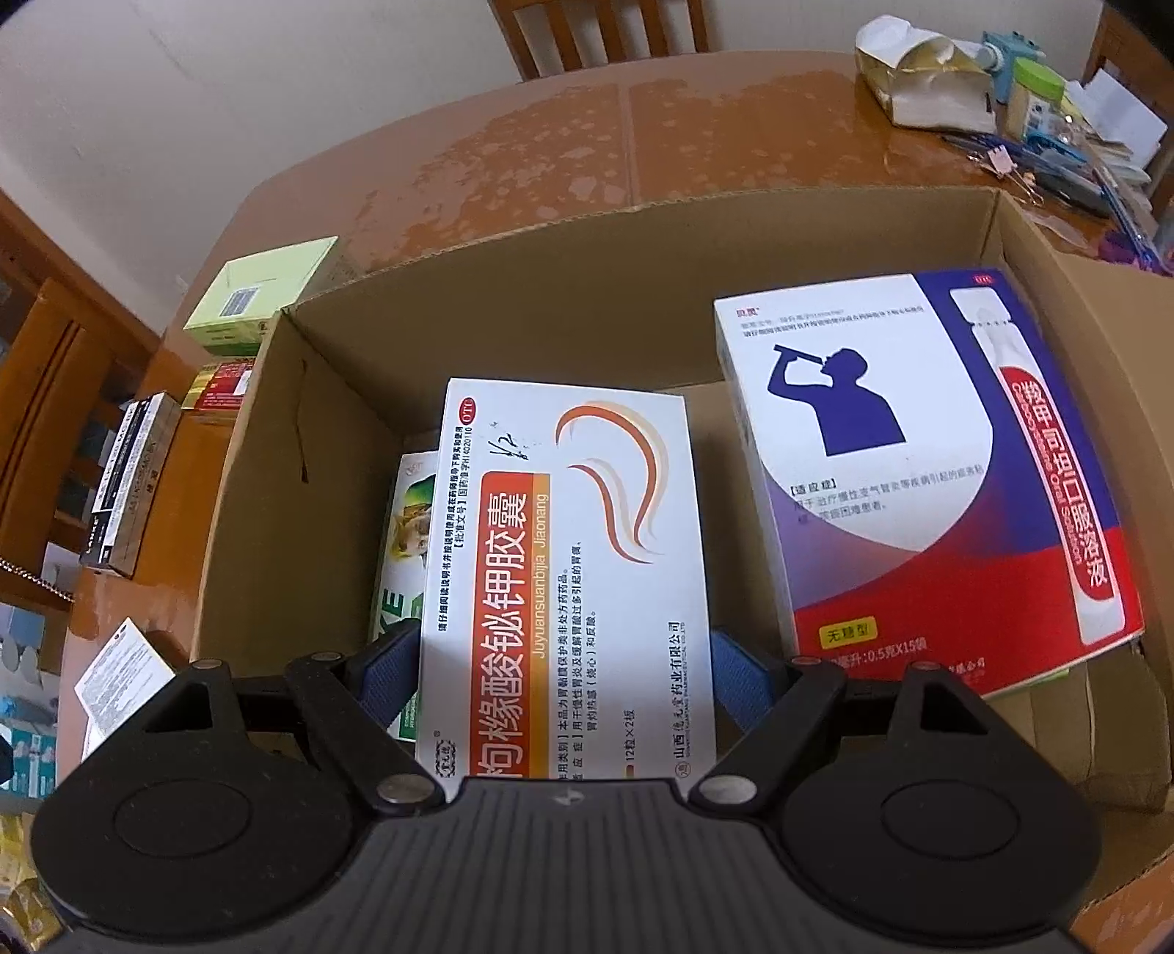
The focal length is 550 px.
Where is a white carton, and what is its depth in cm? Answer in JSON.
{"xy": [564, 660], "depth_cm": 11.4}
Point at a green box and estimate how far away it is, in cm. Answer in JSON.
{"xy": [250, 289], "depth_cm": 28.4}
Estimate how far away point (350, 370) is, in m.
0.210
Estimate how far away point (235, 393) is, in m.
0.292
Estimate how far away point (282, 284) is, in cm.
27.3
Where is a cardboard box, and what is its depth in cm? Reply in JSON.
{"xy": [605, 299], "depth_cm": 18.4}
